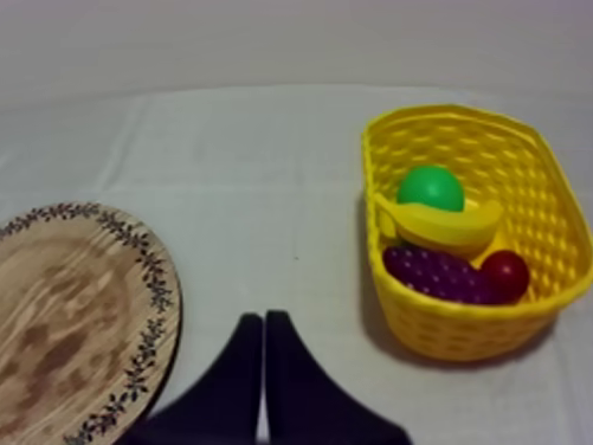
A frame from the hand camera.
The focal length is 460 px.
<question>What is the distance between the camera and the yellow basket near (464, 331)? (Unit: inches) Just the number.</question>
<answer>11</answer>
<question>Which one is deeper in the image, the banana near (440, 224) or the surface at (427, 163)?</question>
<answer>surface at (427, 163)</answer>
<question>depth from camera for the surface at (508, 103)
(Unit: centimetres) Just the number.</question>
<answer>60</answer>
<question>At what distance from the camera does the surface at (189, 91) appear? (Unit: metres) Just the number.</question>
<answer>0.64</answer>
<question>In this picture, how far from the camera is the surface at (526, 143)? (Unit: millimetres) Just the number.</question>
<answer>398</answer>
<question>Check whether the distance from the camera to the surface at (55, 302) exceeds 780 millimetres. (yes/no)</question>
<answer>No.</answer>
